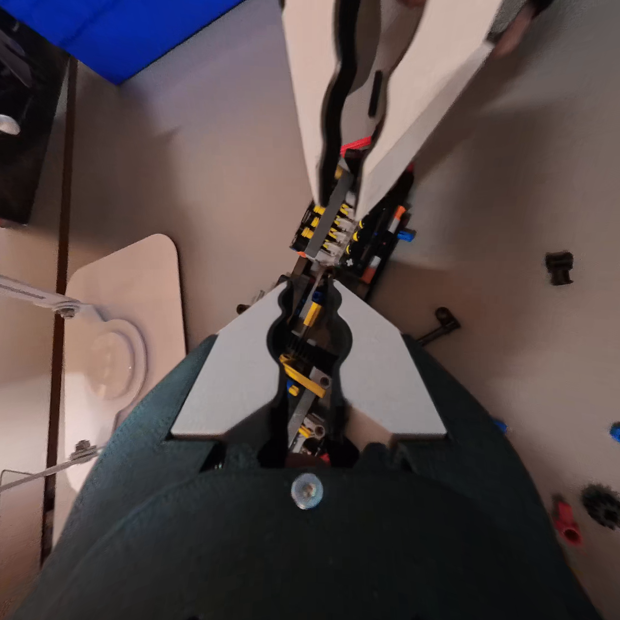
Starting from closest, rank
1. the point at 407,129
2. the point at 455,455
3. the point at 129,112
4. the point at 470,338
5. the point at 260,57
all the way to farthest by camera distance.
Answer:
1. the point at 455,455
2. the point at 407,129
3. the point at 470,338
4. the point at 260,57
5. the point at 129,112

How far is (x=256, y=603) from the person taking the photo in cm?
3.7

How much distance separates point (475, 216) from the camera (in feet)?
0.495

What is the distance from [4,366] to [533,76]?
23.10 inches

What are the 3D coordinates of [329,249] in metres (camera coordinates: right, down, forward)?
(0.011, -0.034, 0.146)

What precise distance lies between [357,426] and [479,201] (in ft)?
0.497

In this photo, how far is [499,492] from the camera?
0.052m

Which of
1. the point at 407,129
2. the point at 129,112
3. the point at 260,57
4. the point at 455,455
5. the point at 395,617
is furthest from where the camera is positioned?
the point at 129,112

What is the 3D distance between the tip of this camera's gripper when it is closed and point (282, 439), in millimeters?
98

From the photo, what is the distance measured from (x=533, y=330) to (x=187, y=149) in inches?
12.05

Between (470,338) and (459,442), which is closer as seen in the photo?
(459,442)

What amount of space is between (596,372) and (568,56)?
0.168 meters

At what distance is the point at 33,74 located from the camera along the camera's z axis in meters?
0.327

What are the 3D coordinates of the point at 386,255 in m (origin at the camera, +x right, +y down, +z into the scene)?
(0.046, -0.033, 0.156)

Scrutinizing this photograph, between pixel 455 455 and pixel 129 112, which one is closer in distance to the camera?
pixel 455 455

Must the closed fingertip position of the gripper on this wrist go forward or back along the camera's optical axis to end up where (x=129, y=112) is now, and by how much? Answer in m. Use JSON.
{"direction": "forward", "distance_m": 0.137}

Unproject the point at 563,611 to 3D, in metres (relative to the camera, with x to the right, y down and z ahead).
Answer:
(0.036, 0.043, 0.037)

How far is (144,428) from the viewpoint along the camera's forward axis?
0.209ft

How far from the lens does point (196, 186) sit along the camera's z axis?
0.238 meters

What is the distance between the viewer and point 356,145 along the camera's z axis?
179 millimetres

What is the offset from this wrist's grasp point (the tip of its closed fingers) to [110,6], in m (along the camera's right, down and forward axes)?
(-0.176, -0.253, 0.078)

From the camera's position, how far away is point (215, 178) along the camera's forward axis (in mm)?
231

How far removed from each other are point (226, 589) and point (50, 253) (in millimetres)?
431

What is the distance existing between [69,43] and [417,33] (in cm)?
36.7

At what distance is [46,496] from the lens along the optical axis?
27.5cm

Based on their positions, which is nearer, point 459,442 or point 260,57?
point 459,442

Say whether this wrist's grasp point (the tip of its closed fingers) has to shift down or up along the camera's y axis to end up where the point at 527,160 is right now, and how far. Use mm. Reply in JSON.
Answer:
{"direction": "up", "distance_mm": 67}
